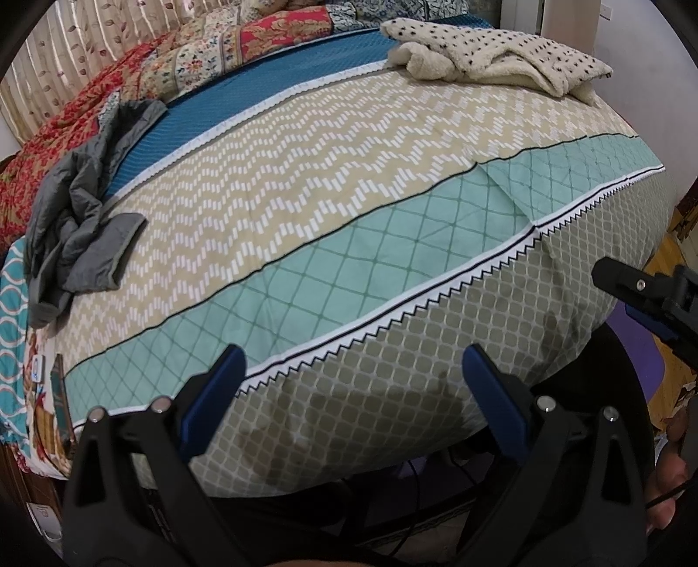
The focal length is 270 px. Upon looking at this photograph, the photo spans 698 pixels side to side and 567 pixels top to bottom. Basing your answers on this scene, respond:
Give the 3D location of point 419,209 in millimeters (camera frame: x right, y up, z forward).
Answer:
(57, 57, 217)

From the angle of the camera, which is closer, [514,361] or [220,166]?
[514,361]

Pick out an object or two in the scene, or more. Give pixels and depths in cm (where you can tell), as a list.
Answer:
- patterned bedspread [349,174]: 24.8 cm
- crumpled grey garment [78,227]

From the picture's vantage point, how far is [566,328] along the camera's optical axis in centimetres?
16.0

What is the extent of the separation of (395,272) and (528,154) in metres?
0.209

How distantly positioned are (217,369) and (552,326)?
216 mm

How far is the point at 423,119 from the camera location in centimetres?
27.4

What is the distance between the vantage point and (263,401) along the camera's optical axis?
17.1 cm

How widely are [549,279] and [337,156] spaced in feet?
0.767

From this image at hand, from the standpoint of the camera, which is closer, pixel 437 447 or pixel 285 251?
pixel 437 447

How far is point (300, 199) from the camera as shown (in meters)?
0.247

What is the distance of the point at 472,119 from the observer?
26.7 cm

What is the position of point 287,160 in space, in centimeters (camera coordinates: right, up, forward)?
(-7.4, 13.3, 28.2)

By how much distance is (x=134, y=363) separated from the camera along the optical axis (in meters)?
0.198

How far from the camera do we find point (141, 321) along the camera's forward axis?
0.724 feet

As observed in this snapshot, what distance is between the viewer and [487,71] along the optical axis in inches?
11.09

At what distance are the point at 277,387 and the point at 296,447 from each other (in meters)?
0.046

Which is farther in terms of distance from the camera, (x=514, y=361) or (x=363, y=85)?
(x=363, y=85)
